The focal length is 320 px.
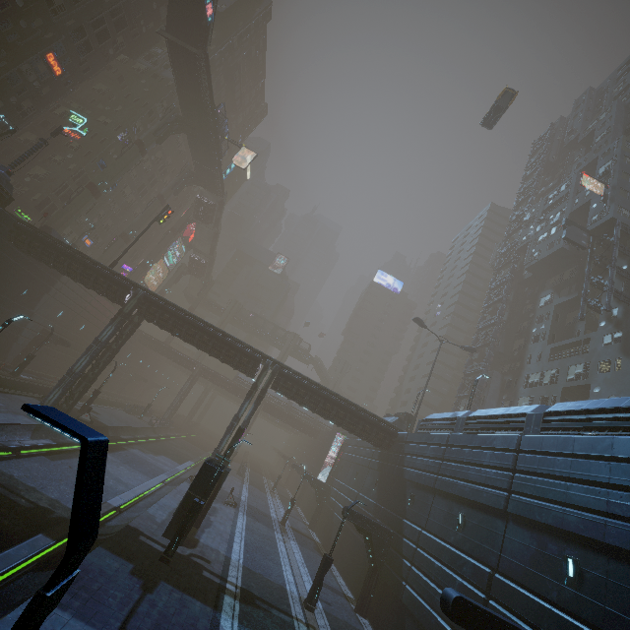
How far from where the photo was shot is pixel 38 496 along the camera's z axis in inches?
608

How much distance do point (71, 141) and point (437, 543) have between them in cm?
6028

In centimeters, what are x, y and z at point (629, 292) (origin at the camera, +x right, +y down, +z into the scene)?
(3084, -217, 3089)

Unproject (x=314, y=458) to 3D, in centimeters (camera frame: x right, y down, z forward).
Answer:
(-9, 2494, 5484)

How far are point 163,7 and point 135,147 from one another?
20.6 meters

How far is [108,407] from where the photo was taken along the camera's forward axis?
141 feet

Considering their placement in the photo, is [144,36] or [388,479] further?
[144,36]

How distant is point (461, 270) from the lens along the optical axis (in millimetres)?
77000

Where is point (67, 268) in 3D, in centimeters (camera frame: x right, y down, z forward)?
(-2210, -417, 2812)

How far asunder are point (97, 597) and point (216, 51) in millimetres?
71536

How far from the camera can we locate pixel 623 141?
128 feet

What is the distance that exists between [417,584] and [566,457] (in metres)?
10.4

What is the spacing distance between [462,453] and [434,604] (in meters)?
7.38

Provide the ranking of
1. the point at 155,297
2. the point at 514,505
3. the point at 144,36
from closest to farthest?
the point at 514,505, the point at 155,297, the point at 144,36

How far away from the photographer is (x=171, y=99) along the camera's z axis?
51125 mm

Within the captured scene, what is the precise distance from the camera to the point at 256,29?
203ft

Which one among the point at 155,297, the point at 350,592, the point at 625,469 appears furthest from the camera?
the point at 155,297

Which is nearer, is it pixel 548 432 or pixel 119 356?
pixel 548 432

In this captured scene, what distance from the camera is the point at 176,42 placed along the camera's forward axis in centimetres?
3562

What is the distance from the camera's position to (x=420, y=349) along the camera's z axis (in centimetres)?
7475

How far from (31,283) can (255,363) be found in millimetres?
25772

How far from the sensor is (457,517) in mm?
16562

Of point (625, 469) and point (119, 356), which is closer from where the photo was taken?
point (625, 469)
